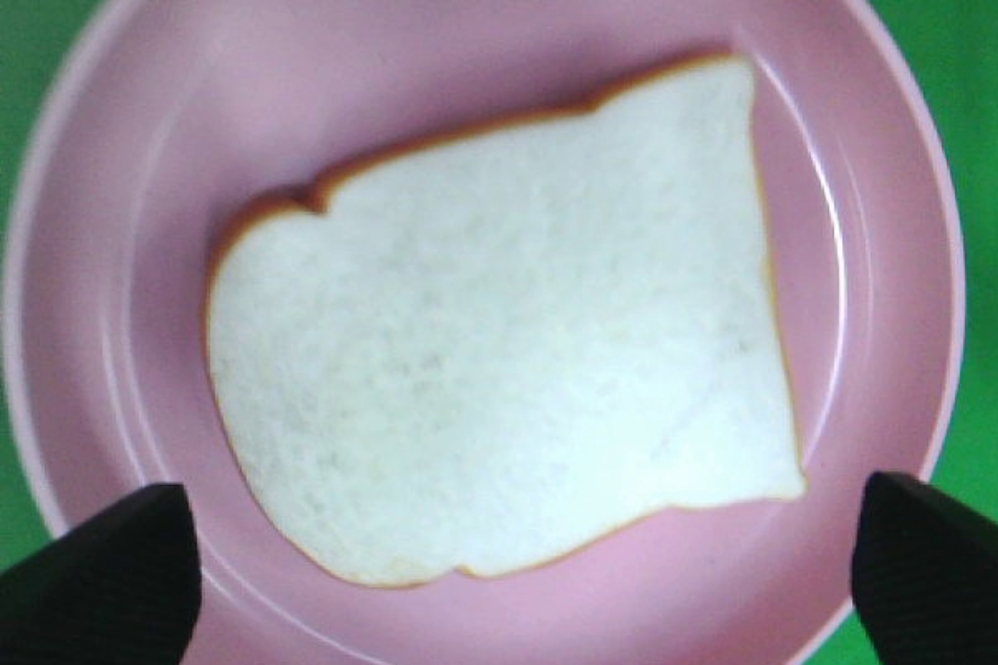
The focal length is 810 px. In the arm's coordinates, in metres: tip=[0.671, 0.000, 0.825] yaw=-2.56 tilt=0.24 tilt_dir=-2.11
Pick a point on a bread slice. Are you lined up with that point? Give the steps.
Bread slice: at (502, 356)
Spot straight below the gripper: (456, 382)
Offset right in the image ≈ 0.011 m
Offset up in the image ≈ 0.005 m
Image right, in the arm's axes = (cos(yaw), sin(yaw)) = (cos(-2.56), sin(-2.56)) = (-0.836, -0.549)
Image up, in the arm's axes = (-sin(yaw), cos(yaw)) = (0.549, -0.836)
Move = offset right × image right + offset up × image up = 0.011 × (-0.836, -0.549) + 0.005 × (0.549, -0.836) = (-0.006, -0.010) m
Goal = tip + move = (0.671, 0.000) + (-0.006, -0.010) = (0.665, -0.010) m
Distance to move = √((-0.006)² + (-0.010)²) = 0.012 m
Lined up (within 0.02 m)? 0.012 < 0.02, so yes
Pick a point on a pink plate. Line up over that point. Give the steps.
Pink plate: at (219, 83)
Spot straight below the gripper: (456, 382)
Offset right in the image ≈ -0.047 m
Offset up in the image ≈ 0.063 m
Image right, in the arm's axes = (cos(yaw), sin(yaw)) = (cos(-2.56), sin(-2.56)) = (-0.836, -0.549)
Image up, in the arm's axes = (-sin(yaw), cos(yaw)) = (0.549, -0.836)
Move = offset right × image right + offset up × image up = -0.047 × (-0.836, -0.549) + 0.063 × (0.549, -0.836) = (0.074, -0.027) m
Goal = tip + move = (0.671, 0.000) + (0.074, -0.027) = (0.745, -0.027) m
Distance to move = √(0.074² + (-0.027)²) = 0.079 m
Lined up already (within 0.02 m)? 0.079 ≥ 0.02, so no
